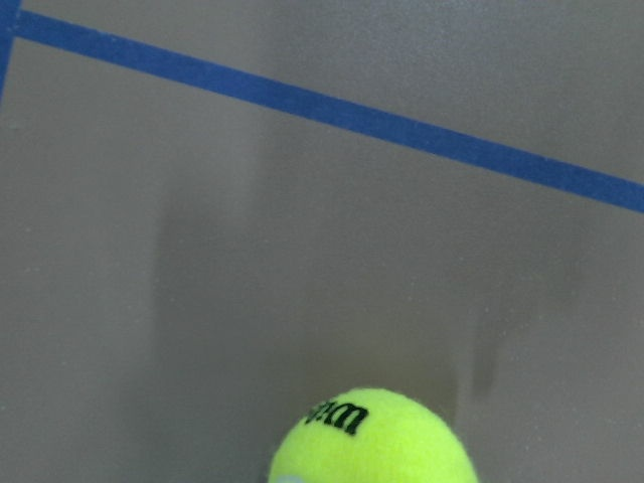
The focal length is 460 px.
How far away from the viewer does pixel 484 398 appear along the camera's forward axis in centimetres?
18.3

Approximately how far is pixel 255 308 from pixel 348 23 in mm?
111

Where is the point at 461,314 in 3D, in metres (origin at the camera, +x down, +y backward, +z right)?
(0.029, -0.179, 0.054)

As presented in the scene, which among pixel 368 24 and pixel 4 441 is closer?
pixel 368 24

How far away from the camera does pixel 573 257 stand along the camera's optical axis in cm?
17.6

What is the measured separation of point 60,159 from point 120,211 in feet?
0.10

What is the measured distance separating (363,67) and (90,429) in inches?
7.00

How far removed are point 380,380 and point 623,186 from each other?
0.12 metres

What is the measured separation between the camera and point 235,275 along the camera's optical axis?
179mm

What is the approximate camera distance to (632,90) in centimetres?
16.9

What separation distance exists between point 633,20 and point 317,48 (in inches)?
4.50

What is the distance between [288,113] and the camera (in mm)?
172

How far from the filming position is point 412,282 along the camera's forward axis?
178 millimetres

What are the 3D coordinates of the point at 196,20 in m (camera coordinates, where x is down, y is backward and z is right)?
(-0.080, -0.169, -0.046)

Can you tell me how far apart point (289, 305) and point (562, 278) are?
0.10 m

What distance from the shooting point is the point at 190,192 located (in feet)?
0.58

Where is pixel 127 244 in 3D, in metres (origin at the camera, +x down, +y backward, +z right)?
(0.002, -0.178, -0.075)

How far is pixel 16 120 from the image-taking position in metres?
0.17

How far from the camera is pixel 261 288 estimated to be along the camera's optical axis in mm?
179
